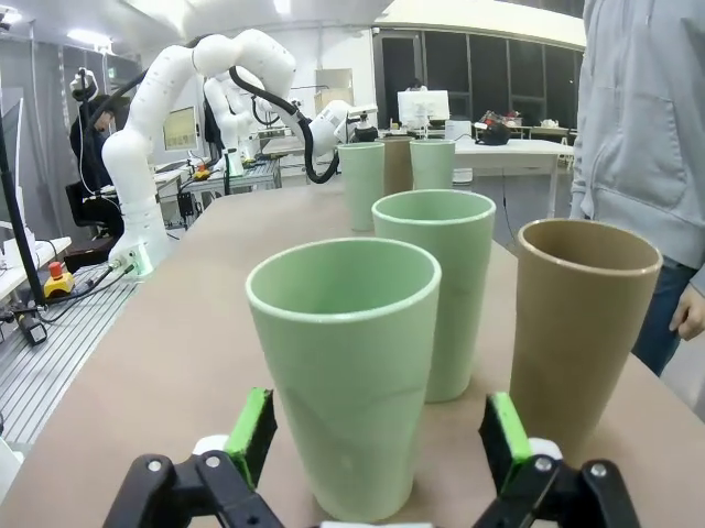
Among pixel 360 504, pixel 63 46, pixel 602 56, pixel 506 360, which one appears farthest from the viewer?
pixel 63 46

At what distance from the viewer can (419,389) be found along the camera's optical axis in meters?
0.180

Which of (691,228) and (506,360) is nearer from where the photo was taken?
(506,360)

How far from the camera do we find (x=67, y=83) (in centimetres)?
359.9

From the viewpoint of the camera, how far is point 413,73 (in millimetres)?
5337

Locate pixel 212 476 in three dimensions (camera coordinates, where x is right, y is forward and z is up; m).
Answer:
(-0.034, 0.084, -0.049)

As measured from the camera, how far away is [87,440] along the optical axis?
0.944ft

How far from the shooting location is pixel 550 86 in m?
5.656

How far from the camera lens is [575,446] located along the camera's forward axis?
0.223 metres

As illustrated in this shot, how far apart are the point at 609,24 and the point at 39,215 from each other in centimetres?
482.0

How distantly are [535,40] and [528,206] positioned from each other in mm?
3509

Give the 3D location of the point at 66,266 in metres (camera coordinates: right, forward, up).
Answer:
(-1.870, 2.108, 0.073)

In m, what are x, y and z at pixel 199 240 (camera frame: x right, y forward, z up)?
(-0.324, 0.793, 0.080)

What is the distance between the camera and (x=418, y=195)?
12.38 inches

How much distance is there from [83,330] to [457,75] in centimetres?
616.0

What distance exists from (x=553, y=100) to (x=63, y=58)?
7.492m

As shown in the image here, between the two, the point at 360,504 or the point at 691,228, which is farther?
the point at 691,228

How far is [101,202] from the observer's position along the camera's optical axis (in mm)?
2463

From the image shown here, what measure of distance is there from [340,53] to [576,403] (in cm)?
590.3

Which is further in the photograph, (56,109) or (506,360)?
(56,109)

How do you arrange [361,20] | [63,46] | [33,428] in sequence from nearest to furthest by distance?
[33,428] < [63,46] < [361,20]

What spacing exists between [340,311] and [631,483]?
0.248 m

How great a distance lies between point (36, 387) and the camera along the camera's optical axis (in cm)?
55.1
